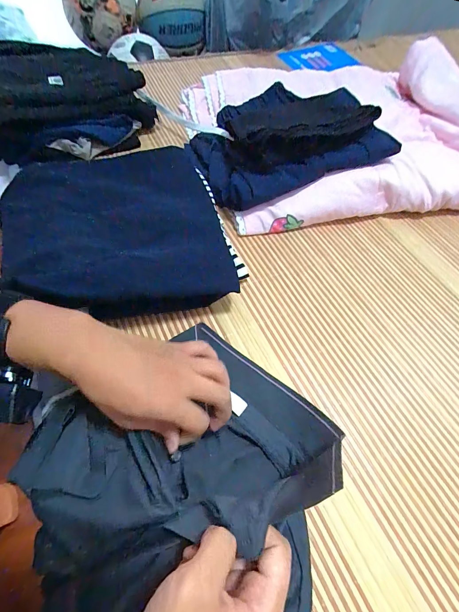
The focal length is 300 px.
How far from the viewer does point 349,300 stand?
43.2 cm

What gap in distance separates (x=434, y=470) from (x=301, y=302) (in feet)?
0.77

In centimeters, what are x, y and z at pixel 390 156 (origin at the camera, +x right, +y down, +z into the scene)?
(25.7, -23.9, 48.5)

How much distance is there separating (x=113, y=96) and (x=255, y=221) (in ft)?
1.22

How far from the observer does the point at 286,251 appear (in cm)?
46.8

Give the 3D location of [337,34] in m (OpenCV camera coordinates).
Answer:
(0.330, -0.830, 0.927)

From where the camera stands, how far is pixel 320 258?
470mm

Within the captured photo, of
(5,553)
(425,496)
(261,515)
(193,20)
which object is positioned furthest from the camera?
(193,20)

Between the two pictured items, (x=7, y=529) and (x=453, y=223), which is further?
(x=7, y=529)

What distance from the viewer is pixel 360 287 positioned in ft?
1.48

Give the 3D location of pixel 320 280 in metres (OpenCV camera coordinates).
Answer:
(0.136, -0.038, 0.449)

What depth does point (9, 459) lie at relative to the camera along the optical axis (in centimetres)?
65.4

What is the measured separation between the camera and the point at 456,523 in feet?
0.95

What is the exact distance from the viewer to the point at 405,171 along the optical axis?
0.49 m

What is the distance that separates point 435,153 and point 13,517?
1.08 m

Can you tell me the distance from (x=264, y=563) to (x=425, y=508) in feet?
0.66

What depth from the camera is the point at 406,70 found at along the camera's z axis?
671 millimetres

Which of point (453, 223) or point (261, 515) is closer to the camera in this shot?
point (261, 515)

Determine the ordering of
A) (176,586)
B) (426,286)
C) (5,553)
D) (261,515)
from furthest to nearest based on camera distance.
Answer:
1. (5,553)
2. (426,286)
3. (261,515)
4. (176,586)

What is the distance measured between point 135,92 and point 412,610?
80.5 centimetres

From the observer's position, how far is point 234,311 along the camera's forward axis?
397 mm

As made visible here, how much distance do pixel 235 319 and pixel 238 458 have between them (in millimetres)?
164

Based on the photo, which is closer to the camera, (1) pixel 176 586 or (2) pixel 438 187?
(1) pixel 176 586
